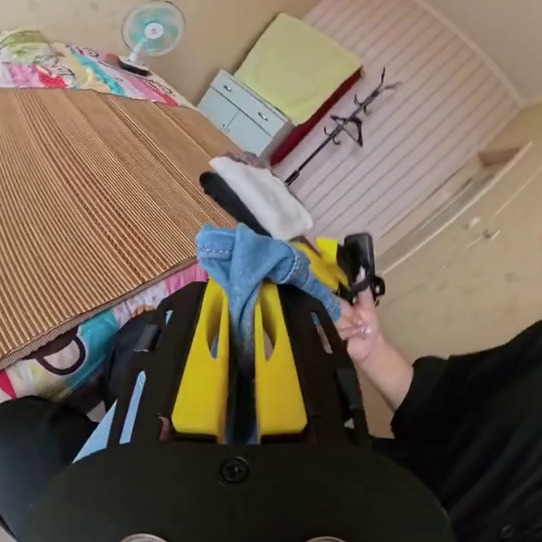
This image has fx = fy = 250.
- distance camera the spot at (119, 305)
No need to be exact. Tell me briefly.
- From where the picture was taken, the spot at (119, 305) is about 32 centimeters away.
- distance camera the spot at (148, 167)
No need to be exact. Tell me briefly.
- From where the picture was taken, the spot at (148, 167) is about 57 centimeters away.
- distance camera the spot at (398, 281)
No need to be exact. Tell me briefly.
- From where the picture was taken, the spot at (398, 281) is about 152 centimeters away.
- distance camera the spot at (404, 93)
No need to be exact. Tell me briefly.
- From where the picture was taken, the spot at (404, 93) is about 194 centimeters away.
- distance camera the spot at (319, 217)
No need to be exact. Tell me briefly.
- From where the picture was taken, the spot at (319, 217) is about 265 centimeters away.
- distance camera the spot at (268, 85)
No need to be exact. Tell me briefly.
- From where the picture was taken, the spot at (268, 85) is about 198 centimeters away.
